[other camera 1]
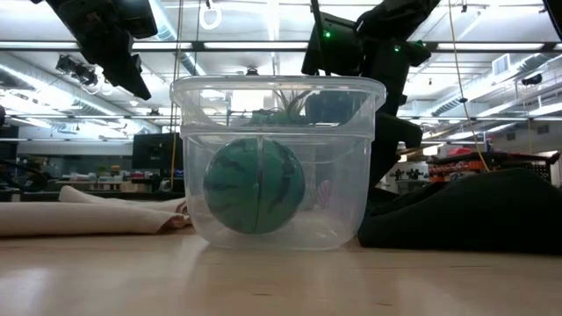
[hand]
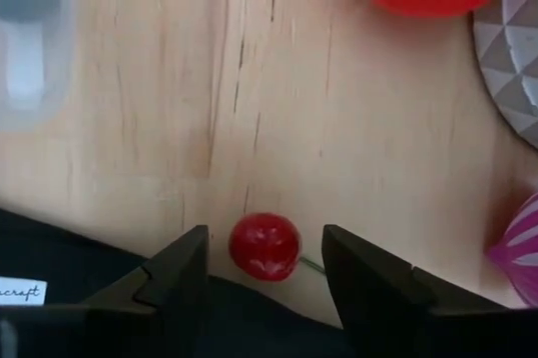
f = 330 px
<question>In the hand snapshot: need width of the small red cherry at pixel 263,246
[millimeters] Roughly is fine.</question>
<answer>approximately 24 mm</answer>
